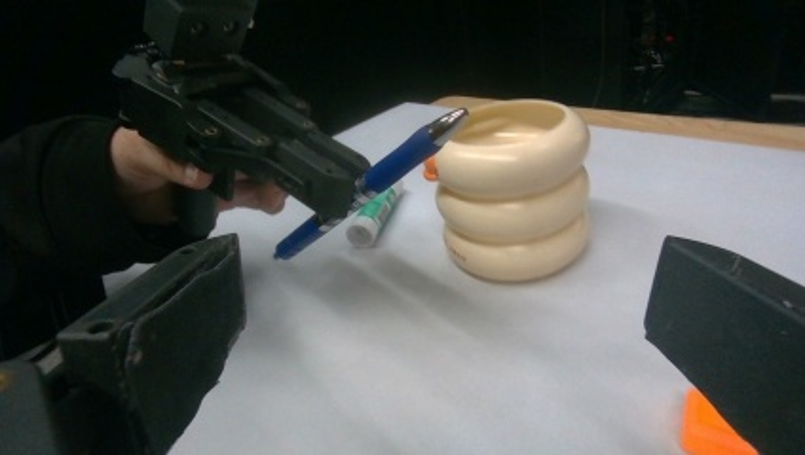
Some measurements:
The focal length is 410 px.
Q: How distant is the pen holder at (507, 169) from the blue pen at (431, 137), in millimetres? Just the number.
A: 86
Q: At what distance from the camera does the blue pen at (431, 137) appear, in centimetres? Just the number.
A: 15.8
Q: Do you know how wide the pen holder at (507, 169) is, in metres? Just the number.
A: 0.094
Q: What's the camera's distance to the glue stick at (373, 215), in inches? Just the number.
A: 14.2
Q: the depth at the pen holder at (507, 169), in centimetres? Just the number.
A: 23.0
